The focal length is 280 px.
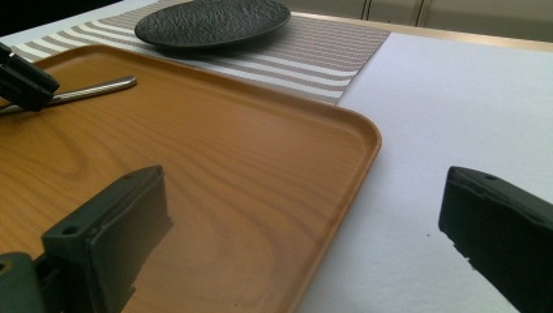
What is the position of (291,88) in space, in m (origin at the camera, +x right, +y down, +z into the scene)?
(0.015, -0.065, 0.271)

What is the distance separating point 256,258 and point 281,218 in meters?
0.028

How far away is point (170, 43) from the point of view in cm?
32.8

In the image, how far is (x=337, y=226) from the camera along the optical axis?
0.149 m

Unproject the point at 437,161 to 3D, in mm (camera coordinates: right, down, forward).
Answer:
(112, 3, 196)

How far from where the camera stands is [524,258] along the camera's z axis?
6.8cm

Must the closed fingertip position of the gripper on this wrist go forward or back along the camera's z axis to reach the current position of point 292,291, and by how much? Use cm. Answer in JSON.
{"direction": "forward", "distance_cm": 2.0}

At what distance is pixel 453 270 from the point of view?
5.53 inches

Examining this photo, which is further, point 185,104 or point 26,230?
point 185,104

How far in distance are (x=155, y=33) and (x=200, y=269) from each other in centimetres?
33.0

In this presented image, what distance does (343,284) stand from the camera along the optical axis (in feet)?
0.452

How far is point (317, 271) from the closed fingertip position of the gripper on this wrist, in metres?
0.062

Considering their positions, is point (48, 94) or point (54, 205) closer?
point (54, 205)

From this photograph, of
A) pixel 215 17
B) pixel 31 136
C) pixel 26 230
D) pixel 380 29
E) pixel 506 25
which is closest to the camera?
pixel 26 230

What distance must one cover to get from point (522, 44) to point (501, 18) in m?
0.921

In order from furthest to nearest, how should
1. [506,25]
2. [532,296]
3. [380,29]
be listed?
[506,25] → [380,29] → [532,296]

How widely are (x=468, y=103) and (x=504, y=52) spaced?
132 mm

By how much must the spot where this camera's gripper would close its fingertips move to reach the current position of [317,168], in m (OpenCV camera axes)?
(0.019, 0.002, 0.077)

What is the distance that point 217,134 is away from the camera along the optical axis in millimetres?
221

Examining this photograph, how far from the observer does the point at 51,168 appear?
0.199 metres

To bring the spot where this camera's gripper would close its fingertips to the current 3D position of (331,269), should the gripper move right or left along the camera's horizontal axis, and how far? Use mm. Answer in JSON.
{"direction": "right", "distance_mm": 20}

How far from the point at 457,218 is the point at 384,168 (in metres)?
0.108

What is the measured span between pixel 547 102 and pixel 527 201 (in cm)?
24.7

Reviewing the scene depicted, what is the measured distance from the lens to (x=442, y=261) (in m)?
0.144

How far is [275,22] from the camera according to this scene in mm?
358

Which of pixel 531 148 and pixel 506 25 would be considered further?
pixel 506 25

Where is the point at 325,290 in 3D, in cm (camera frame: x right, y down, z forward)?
(2.4, 6.5, 13.6)
